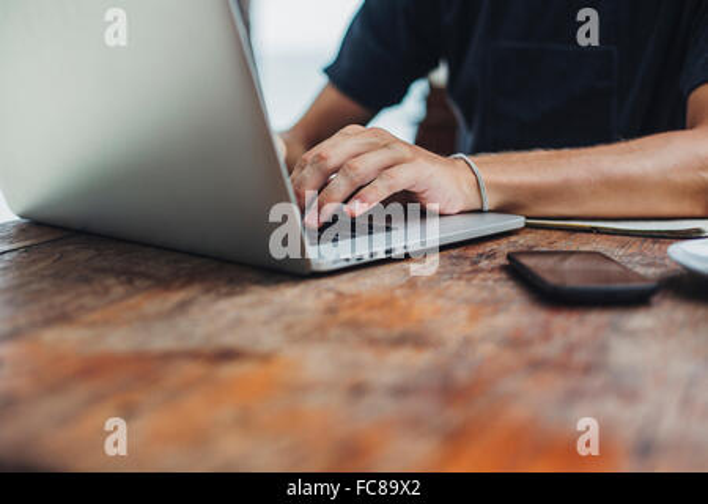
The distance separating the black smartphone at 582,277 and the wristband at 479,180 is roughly twenty-six centimetres.
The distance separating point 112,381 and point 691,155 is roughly sixty-one centimetres.
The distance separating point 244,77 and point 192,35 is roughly five centimetres.
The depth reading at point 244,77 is fifty-nine centimetres.
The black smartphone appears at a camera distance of sixty-one centimetres.
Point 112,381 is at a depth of fifty-one centimetres.
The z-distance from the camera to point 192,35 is sixty centimetres.
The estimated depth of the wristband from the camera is eighty-six centimetres.
